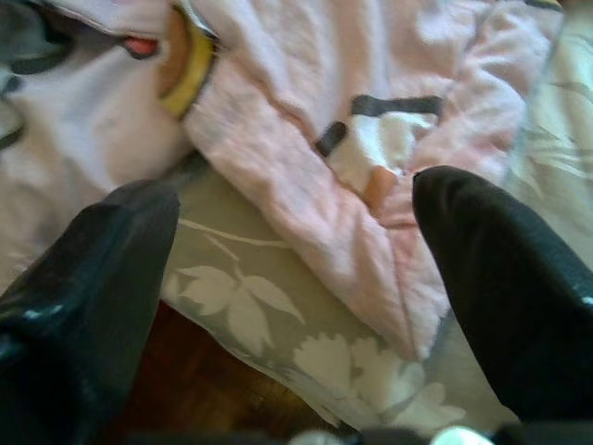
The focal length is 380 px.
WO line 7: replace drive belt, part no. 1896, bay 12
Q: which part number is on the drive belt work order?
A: part no. 1896
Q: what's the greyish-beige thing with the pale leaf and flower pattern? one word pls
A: Sheet
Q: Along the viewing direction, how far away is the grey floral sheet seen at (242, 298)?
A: about 21.5 centimeters
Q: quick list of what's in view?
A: pink fabric with a printed design, floral sheet, two black gripper fingers, dark reddish-brown surface
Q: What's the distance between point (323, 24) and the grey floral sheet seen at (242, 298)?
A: about 15.5 centimeters
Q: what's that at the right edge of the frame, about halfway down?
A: It's one of the gripper's black fingers.
